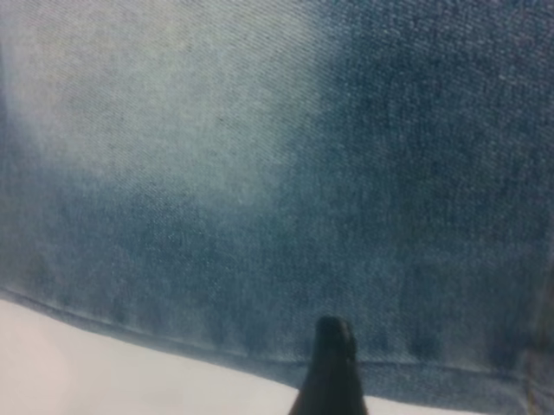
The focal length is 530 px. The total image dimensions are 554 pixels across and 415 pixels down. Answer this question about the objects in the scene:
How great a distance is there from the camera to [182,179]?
0.16m

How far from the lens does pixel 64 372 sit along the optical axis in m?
0.26

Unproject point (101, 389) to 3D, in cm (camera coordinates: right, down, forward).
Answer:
(-8.1, 8.4, 25.1)

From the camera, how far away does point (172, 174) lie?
0.16m

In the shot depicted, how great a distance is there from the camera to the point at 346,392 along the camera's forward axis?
0.09 metres

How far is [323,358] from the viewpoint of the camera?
0.10 metres

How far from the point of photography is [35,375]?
0.28m

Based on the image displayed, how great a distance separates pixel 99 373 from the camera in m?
0.25

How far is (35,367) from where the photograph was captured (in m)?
0.27

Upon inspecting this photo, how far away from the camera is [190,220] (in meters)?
0.17
